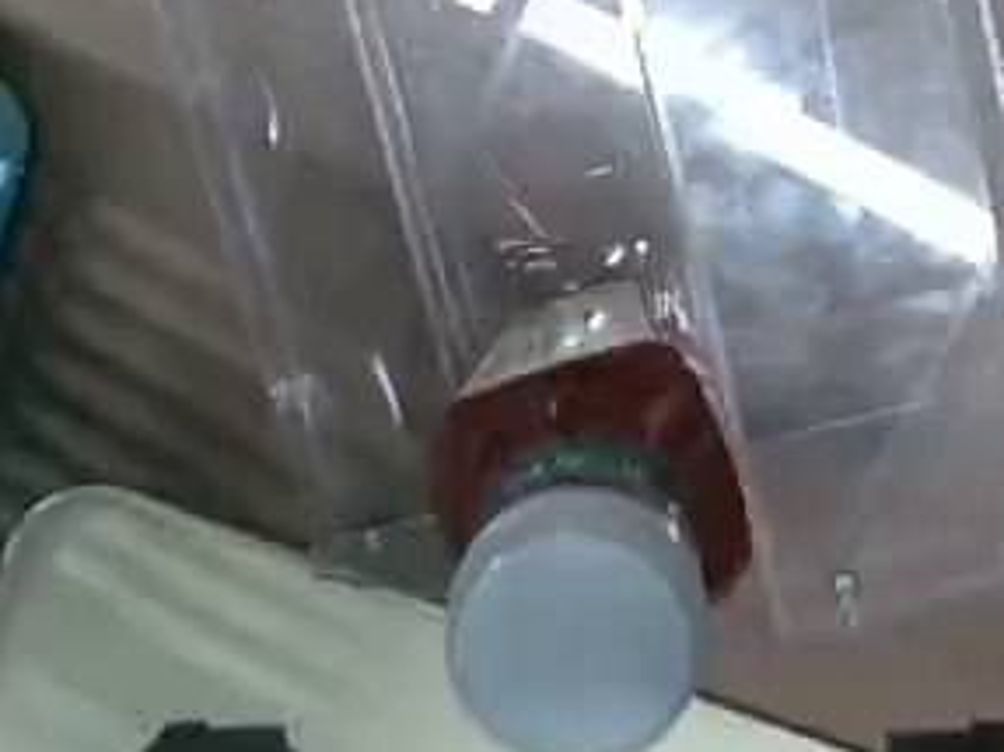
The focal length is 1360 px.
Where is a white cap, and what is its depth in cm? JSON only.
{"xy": [578, 596], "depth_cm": 20.1}
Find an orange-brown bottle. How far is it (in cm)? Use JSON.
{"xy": [585, 477], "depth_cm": 22.7}
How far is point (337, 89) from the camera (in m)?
0.460
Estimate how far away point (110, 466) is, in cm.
47.9
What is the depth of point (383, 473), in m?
0.480
